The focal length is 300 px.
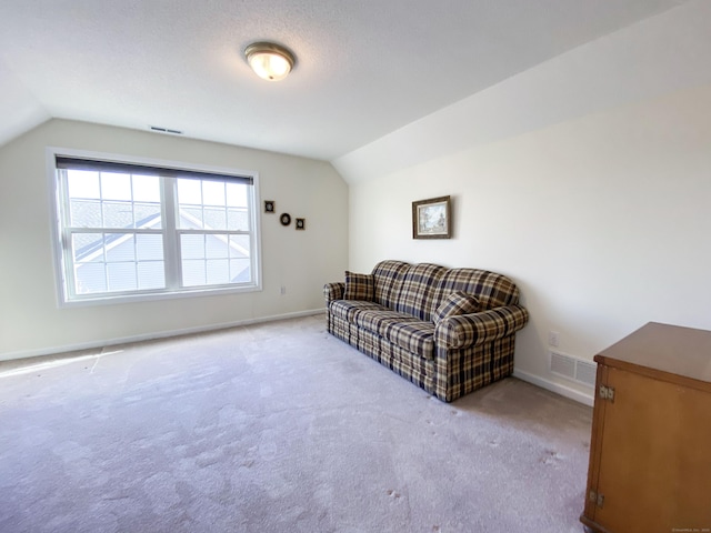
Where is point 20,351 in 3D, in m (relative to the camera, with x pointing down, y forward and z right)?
(0.86, 2.99, -3.38)

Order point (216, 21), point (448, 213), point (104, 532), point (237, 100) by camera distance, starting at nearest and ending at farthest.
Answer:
point (104, 532) < point (216, 21) < point (237, 100) < point (448, 213)

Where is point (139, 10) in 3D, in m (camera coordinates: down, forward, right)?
(-1.34, 1.55, -1.13)

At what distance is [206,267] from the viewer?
390 cm

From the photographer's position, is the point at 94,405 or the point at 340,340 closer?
the point at 94,405

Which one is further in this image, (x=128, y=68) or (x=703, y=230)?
(x=128, y=68)

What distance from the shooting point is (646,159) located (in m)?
1.91

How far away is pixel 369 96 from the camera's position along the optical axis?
250 cm

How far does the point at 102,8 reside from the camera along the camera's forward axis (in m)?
1.54

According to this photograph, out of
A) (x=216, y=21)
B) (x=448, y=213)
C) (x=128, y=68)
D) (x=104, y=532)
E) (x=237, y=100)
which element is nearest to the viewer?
(x=104, y=532)

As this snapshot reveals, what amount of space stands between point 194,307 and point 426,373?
3015 millimetres

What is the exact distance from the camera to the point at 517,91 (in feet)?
7.46

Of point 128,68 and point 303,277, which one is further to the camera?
point 303,277

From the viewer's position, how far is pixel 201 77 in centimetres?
219

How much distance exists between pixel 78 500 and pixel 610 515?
2.28 m

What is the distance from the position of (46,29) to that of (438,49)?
229 centimetres

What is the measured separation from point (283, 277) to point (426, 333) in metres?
2.65

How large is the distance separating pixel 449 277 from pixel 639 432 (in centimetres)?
202

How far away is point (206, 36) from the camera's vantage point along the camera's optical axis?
174 cm

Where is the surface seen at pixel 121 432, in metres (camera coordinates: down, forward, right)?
(1.04, 1.86, -1.47)

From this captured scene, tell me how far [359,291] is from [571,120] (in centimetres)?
258

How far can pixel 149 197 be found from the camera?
3.52 meters

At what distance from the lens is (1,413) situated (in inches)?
80.4
